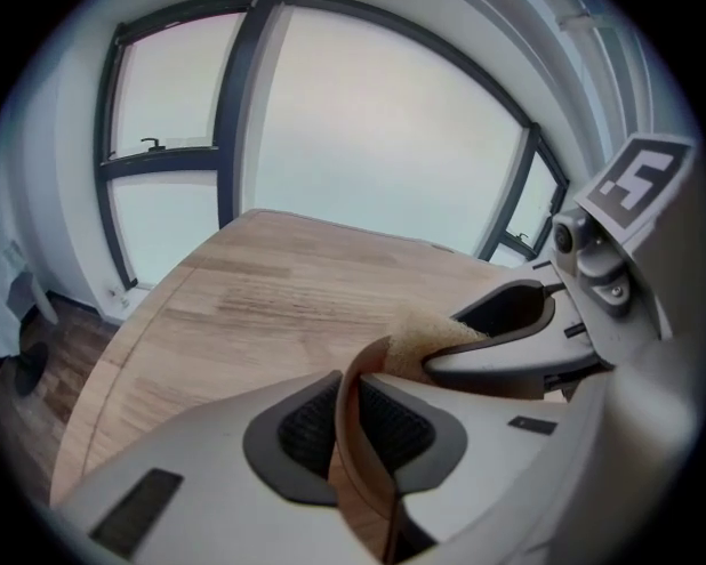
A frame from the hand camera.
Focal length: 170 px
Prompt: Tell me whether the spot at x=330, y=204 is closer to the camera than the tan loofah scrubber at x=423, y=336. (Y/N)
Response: N

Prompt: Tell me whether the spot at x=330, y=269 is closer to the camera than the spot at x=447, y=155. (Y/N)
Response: Y

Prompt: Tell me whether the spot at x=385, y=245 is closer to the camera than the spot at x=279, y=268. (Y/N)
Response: N

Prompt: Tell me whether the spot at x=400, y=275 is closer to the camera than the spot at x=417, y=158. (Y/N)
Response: Y

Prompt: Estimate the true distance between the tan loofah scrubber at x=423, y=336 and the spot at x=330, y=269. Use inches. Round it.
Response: ~7 in

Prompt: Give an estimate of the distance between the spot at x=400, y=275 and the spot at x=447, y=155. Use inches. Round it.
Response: ~34 in

